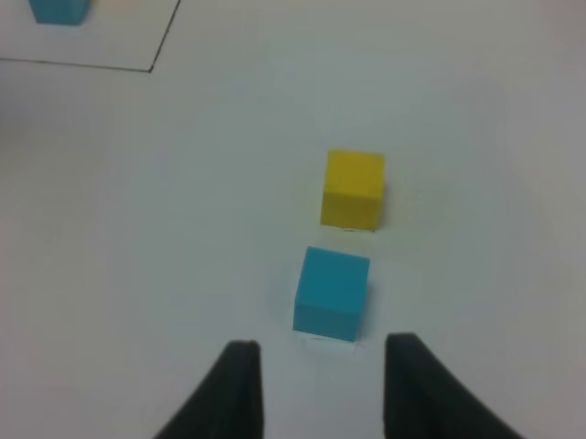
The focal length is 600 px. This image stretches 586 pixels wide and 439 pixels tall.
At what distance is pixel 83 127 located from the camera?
0.488 m

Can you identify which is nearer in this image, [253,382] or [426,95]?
[253,382]

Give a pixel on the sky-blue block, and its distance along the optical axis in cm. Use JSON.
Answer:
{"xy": [331, 291], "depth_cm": 36.7}

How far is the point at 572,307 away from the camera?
0.405 metres

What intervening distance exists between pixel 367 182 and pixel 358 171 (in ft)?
0.038

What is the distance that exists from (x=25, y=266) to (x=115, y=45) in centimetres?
24.0

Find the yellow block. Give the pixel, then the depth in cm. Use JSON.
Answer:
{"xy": [353, 188], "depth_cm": 41.3}

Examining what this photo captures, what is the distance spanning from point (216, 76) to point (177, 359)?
26.8 centimetres

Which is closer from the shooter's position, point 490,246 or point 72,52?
point 490,246

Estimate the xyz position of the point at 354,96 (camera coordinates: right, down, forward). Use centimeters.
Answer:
(5.4, -10.8, 52.5)

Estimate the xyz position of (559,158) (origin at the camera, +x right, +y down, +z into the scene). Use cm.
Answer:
(21.6, -4.9, 49.0)

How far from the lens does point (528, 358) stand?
1.247 feet

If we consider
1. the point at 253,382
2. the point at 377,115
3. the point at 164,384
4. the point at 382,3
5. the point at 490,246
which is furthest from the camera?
the point at 382,3

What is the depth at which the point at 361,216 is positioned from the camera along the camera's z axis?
0.425 meters

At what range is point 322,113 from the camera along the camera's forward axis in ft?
1.674

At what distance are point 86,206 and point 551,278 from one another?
33.2cm

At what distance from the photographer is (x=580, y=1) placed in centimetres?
63.3

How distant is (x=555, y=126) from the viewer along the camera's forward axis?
1.683 feet

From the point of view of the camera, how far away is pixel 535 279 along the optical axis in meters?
0.417
